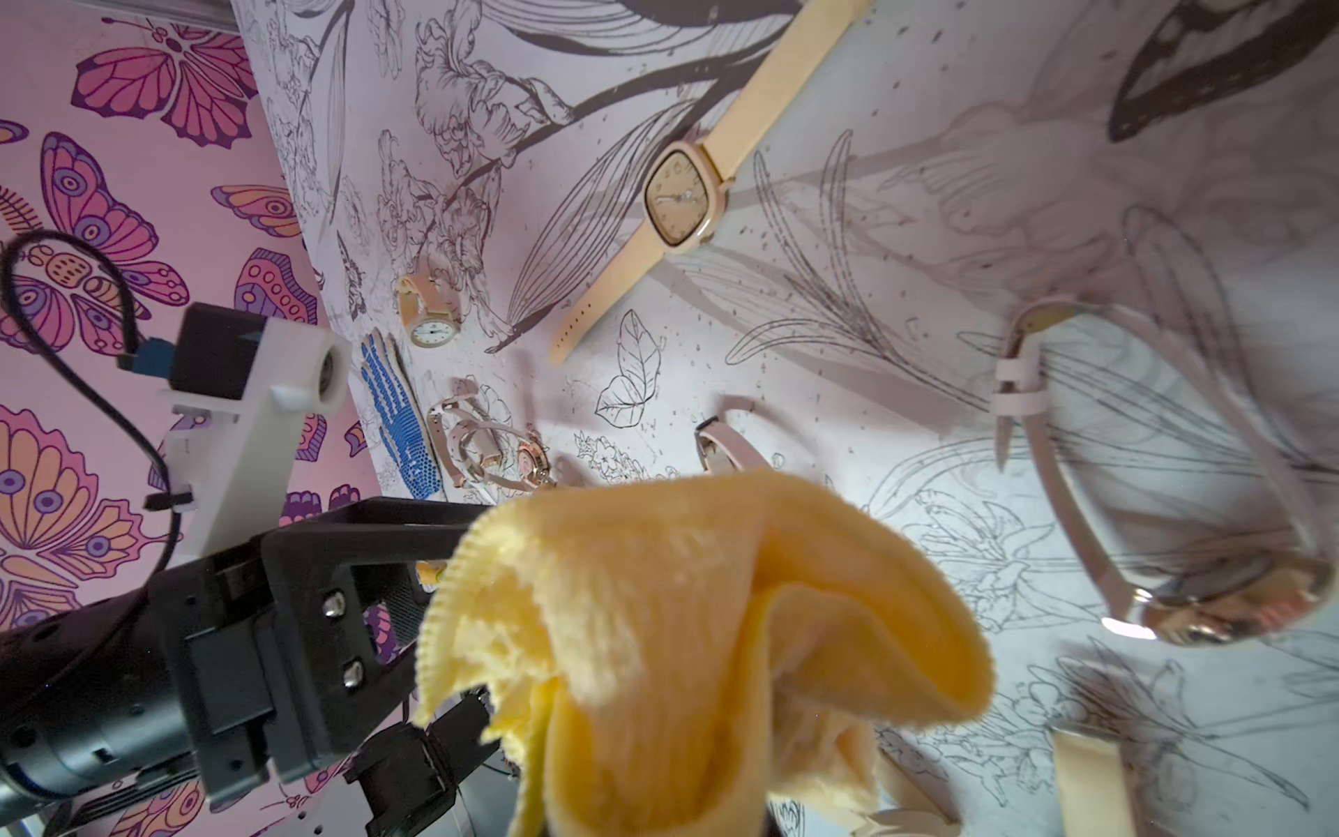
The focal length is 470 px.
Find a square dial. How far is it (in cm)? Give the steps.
Position in the image: (676, 190)
Opposite edges: (657, 169), (695, 229)
Span in the image = √((695 - 657)² + (229 - 169)²) = 71 px
True span ≈ 2.8 cm
Depth = focal length × true span / span in the image = 470 × 2.8 / 71 = 18.5 cm
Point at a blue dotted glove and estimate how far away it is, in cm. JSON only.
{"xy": [402, 431], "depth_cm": 49.3}
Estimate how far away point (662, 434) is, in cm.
23.3
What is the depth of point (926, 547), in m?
0.159
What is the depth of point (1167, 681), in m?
0.125
